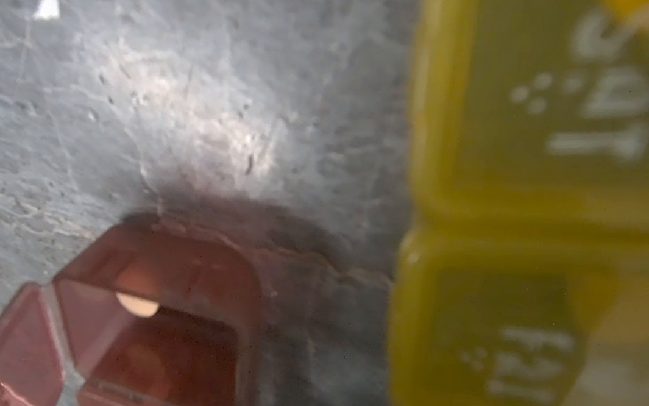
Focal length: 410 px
Along the viewing direction, how far away is the spot at (91,158)? In cm, please. Round it.
8

How far would I have to move to get from the spot at (303,13) to the spot at (263,72) in a straight line? In cm, please. Round it.
1

i need the depth for the spot at (263,72)
In cm, please. Round it.
7

The spot at (303,13) — depth? In cm, please. Round it.
6

Who's farther from the camera here, the spot at (34,219) or the spot at (276,28)?
spot at (34,219)

Give me the depth of the spot at (264,135). In cm, please. Round it.
7

Could you estimate how far the spot at (200,114) is from the camera? In cm, please. Round it.
7

